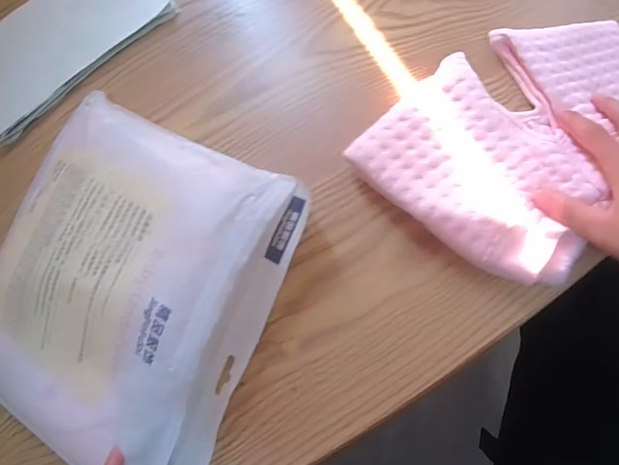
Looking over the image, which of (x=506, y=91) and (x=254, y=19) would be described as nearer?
(x=506, y=91)

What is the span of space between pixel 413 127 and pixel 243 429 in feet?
0.82

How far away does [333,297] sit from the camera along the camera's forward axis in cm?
33.1

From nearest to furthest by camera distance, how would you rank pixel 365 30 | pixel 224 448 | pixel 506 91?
pixel 224 448
pixel 506 91
pixel 365 30

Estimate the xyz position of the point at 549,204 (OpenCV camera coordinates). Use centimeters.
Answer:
(16.8, -2.0, 29.8)

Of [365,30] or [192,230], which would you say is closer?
[192,230]

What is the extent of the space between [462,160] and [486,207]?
0.04 metres

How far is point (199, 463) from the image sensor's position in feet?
1.01

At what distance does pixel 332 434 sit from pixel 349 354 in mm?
59

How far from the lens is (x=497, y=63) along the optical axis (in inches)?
14.13

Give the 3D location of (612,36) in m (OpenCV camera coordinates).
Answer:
(0.264, -0.182, 0.329)

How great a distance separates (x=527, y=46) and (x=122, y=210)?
1.134 ft

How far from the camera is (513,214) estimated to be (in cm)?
29.5

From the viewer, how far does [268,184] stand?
12.97 inches

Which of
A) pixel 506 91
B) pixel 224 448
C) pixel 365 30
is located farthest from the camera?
pixel 365 30

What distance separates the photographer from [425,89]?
0.34 meters

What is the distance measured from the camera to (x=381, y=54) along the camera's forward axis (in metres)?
0.38

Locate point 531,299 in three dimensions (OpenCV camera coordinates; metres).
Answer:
(0.159, 0.050, 0.307)

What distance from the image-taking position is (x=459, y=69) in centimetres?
33.8

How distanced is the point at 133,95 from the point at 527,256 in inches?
14.22

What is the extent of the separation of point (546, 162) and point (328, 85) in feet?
0.61

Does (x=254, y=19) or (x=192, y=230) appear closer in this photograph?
(x=192, y=230)

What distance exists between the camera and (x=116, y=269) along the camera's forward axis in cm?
31.5
